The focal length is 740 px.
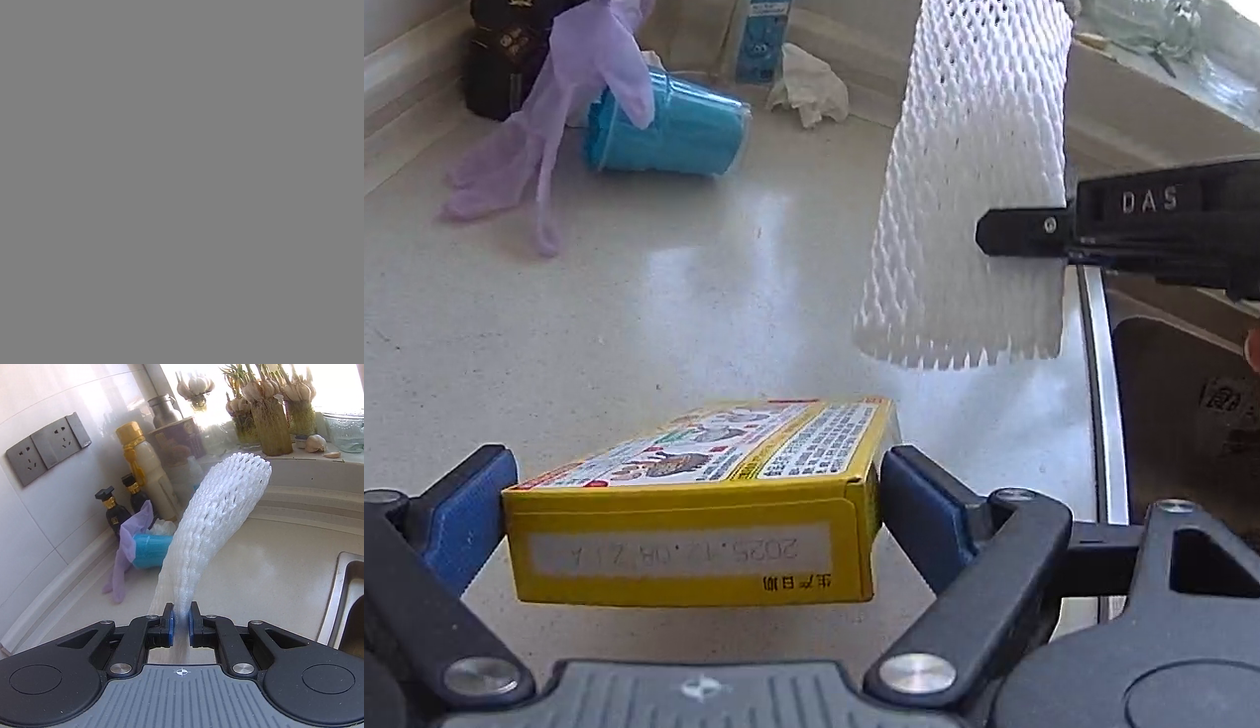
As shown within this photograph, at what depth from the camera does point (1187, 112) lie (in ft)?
1.46

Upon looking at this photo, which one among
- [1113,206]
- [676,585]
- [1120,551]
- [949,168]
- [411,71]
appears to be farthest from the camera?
[411,71]

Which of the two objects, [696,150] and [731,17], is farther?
[731,17]

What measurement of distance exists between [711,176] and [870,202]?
8.9 cm

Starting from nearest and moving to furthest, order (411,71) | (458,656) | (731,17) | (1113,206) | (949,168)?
(458,656), (1113,206), (949,168), (411,71), (731,17)

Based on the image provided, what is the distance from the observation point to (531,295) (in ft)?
0.96

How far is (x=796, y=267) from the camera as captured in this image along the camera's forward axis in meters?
0.36

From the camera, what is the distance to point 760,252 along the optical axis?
0.35 m

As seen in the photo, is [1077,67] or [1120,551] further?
[1077,67]

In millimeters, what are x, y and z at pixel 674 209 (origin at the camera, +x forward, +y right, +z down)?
(357, -67, -76)

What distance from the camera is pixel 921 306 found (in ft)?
0.86

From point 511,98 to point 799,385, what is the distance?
0.22 meters

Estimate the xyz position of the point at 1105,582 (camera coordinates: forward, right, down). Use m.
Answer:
(0.094, 0.041, 0.030)

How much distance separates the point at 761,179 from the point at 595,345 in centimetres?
15.3

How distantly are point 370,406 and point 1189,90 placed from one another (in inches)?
20.12

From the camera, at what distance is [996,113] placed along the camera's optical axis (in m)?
0.25

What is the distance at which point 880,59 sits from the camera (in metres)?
0.45

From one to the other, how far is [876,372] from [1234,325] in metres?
0.30

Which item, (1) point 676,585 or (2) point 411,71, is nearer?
(1) point 676,585

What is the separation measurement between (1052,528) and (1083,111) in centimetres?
44.1

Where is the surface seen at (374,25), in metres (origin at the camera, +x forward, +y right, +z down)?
(0.284, -0.205, -0.160)

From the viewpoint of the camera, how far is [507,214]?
31.6 centimetres

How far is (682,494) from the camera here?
0.12 m
